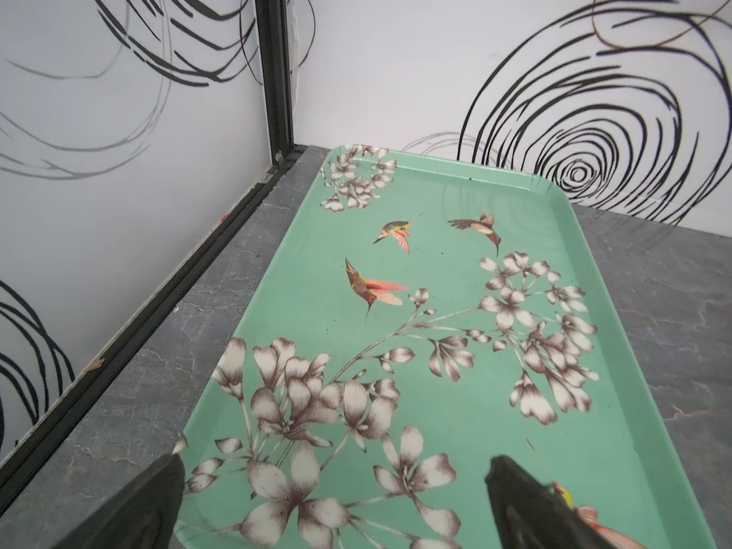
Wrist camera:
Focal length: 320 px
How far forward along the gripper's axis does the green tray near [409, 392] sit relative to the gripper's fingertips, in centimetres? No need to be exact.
12 cm
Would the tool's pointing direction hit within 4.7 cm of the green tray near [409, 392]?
No
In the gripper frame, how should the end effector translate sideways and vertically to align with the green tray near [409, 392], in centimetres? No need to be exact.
Right 6 cm and down 8 cm
